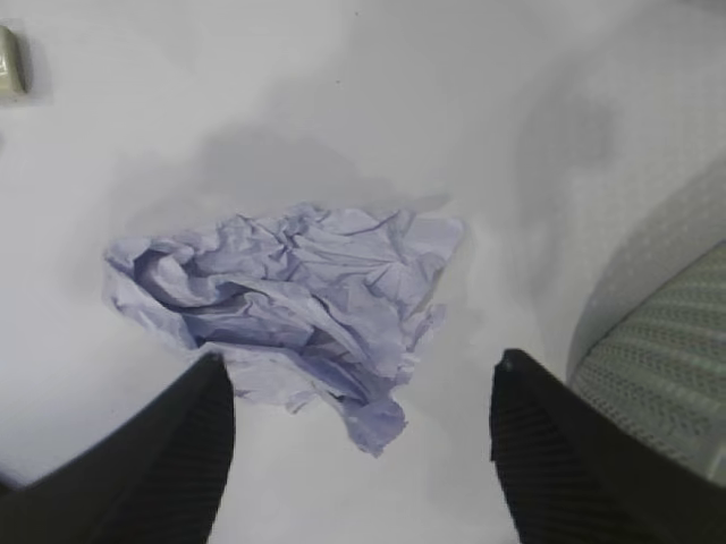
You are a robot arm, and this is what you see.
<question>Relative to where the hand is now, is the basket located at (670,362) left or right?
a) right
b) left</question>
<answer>a)</answer>
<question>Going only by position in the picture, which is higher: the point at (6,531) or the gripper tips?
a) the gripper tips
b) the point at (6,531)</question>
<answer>a)</answer>
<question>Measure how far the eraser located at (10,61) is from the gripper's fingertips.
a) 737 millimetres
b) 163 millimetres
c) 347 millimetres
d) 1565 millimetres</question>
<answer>b)</answer>
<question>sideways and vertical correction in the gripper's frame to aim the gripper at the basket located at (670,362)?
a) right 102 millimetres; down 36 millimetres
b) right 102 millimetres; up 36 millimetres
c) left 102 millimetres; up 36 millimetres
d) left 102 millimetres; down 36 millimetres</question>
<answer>a)</answer>
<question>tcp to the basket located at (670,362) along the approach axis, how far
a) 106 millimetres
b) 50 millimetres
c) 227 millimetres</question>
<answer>b)</answer>
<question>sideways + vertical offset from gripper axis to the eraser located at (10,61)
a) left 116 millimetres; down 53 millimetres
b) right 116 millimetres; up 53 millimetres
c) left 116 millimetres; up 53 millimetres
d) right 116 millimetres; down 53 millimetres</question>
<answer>c)</answer>
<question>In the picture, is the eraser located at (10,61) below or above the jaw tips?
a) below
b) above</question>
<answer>b)</answer>
